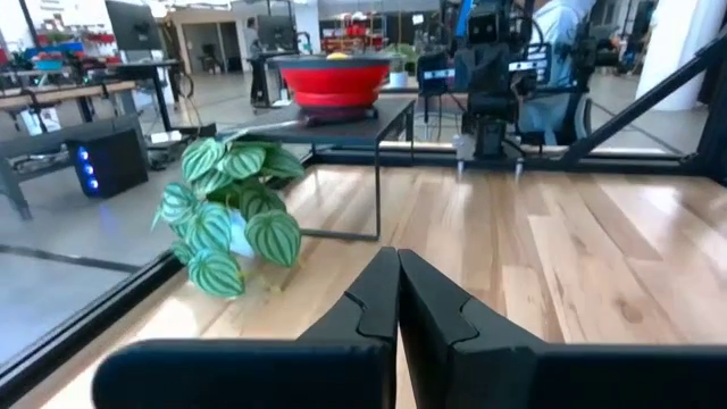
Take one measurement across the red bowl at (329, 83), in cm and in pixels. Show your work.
True size ≈ 14.9 cm
Opposite edges: (286, 81), (381, 81)
Size in pixels = 381 - 286 = 95 px
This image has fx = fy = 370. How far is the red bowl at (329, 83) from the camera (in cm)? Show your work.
Depth = focal length · true size / size in pixels = 370 · 14.9 / 95 = 58.0 cm
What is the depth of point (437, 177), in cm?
69.0
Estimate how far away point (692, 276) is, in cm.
38.2
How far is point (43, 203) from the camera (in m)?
3.188
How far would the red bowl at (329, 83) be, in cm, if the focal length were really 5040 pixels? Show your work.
Depth = focal length · true size / size in pixels = 5040 · 14.9 / 95 = 790.5 cm
